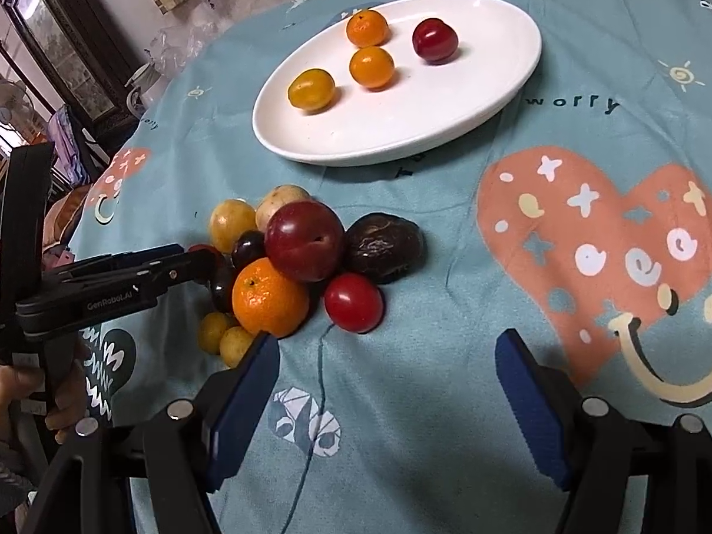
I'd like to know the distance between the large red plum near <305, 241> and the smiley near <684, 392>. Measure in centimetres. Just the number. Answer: 19.4
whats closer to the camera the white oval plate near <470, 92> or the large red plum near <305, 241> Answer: large red plum
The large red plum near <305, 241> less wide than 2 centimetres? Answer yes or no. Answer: No.
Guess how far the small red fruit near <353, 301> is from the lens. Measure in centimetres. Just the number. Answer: 17.7
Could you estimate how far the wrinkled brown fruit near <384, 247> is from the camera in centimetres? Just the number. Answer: 18.3
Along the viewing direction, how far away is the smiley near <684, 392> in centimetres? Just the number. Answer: 11.2
